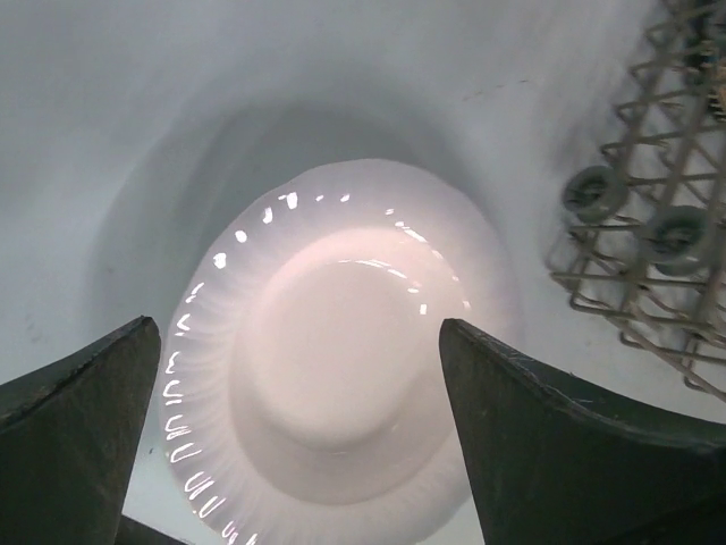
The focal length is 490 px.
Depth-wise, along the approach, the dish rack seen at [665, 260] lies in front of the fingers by 5.8 cm.
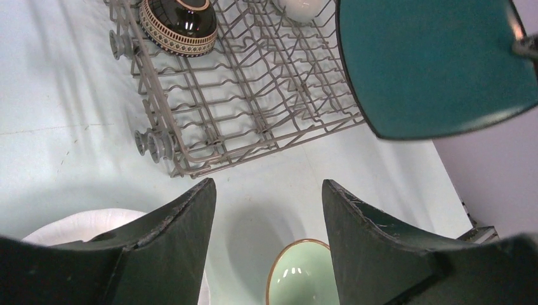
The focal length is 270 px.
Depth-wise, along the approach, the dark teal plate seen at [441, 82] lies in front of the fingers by 14.1 cm.
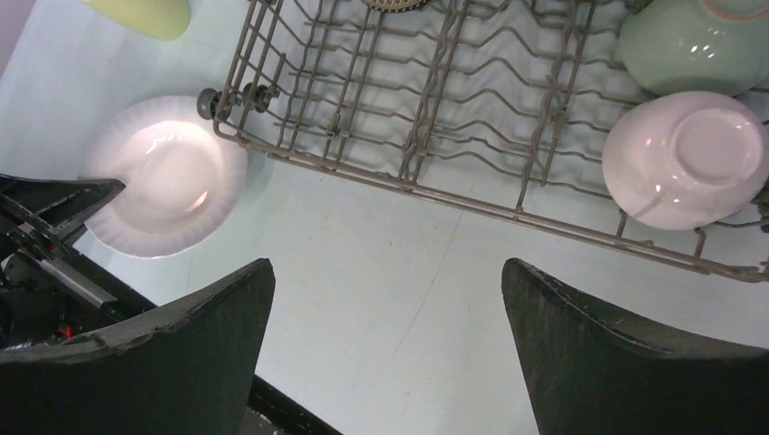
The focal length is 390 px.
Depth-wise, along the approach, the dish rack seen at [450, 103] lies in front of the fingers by 25.1 cm.
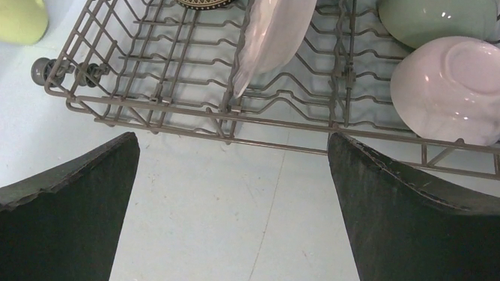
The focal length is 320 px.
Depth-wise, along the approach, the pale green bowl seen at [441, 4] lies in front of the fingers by 19.9 cm.
